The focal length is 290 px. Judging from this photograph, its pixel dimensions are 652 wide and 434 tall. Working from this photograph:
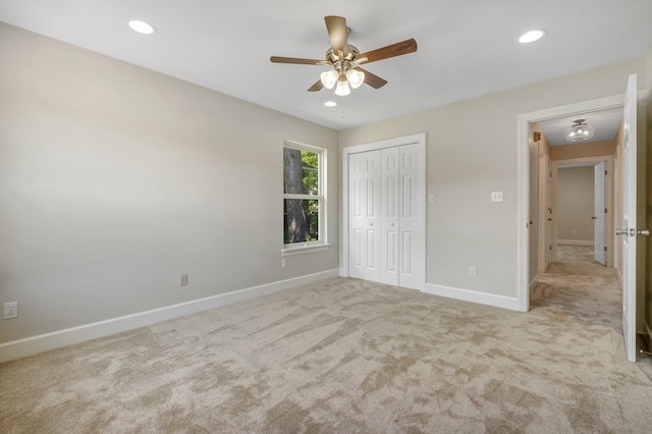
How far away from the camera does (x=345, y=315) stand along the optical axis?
10.2 feet

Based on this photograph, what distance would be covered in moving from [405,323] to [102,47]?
145 inches

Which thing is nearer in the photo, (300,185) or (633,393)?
(633,393)

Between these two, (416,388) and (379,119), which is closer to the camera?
(416,388)

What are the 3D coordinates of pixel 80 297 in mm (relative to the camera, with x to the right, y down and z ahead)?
(-2117, 700, 2537)

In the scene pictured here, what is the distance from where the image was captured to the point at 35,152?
2.32 metres

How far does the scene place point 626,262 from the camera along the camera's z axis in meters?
2.33

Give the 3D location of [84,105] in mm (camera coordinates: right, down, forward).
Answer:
(-2085, -961, 2531)

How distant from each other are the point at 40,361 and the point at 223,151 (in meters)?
2.45

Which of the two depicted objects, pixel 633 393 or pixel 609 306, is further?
pixel 609 306

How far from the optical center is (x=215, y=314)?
318cm

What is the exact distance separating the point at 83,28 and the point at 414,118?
11.9 ft

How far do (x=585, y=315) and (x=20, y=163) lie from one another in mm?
5360

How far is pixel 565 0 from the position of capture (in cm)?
191

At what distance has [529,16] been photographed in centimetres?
207

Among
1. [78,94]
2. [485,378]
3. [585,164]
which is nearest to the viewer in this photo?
[485,378]

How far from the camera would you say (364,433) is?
1.47 metres

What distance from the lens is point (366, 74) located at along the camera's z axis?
2.33 metres

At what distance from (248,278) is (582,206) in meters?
10.2

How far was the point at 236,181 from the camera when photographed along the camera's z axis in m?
3.65

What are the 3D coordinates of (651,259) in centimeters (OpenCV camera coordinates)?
(280, 36, 253)

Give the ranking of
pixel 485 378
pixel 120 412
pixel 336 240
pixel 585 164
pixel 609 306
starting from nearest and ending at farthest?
pixel 120 412 → pixel 485 378 → pixel 609 306 → pixel 336 240 → pixel 585 164

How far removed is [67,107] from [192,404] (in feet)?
8.37
